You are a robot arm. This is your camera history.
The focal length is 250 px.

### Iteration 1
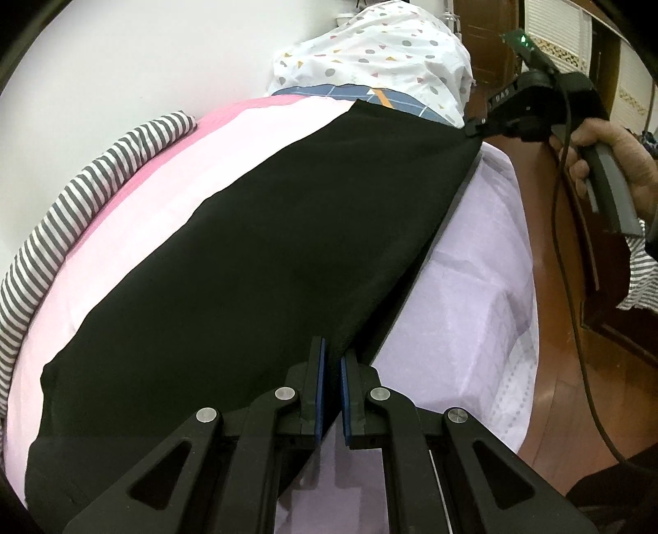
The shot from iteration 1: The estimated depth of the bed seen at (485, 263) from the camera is 15.3 centimetres.

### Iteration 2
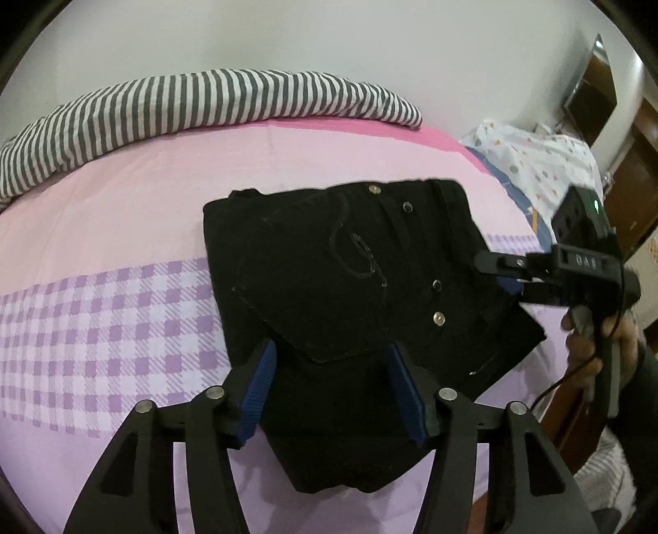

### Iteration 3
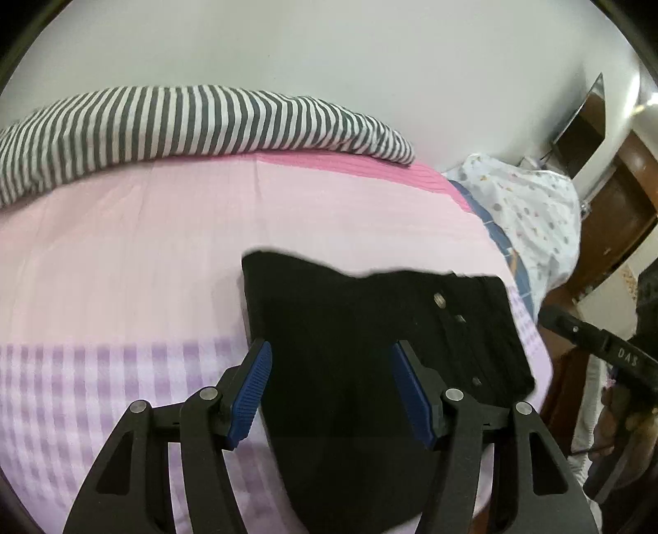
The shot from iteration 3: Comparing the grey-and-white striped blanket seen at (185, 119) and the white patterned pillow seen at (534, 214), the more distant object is the white patterned pillow.
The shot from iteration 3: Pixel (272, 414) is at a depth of 14.0 centimetres.
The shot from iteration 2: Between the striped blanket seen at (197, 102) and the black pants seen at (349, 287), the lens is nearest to the black pants.
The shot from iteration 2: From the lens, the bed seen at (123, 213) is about 18.4 centimetres away.
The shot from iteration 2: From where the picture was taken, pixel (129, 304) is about 14.6 centimetres away.
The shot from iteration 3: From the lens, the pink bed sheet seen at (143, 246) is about 18.2 centimetres away.
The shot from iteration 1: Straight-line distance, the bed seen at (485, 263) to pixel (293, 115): 35.6 centimetres.
